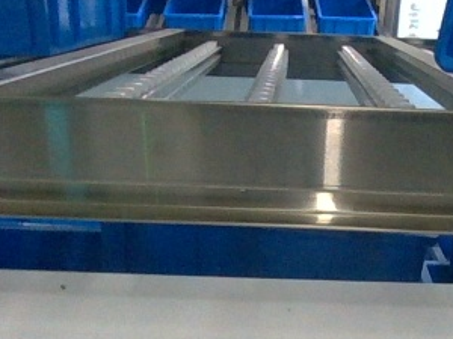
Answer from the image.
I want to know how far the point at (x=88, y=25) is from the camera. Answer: Its depth is about 114.7 cm.
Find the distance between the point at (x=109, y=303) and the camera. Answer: Its depth is about 52.8 cm.
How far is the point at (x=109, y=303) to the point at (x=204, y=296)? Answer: roughly 8.2 cm
